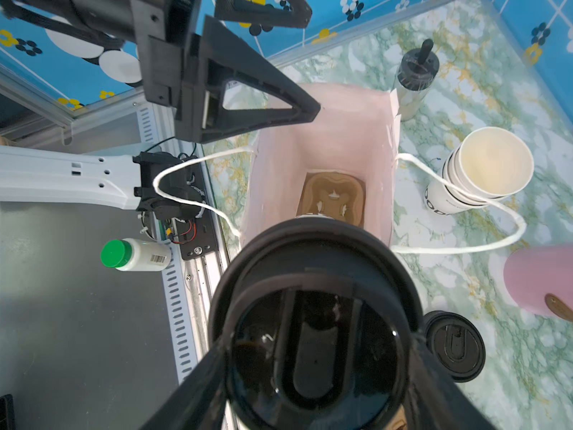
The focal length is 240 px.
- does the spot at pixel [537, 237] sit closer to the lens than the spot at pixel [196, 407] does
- Nope
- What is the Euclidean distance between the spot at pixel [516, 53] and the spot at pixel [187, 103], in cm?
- 68.5 cm
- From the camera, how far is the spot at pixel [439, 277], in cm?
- 40.2 cm
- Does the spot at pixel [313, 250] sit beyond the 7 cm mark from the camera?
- Yep
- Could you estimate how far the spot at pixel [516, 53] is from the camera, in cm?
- 45.3 cm
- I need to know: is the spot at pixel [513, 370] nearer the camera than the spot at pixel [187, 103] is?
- Nope
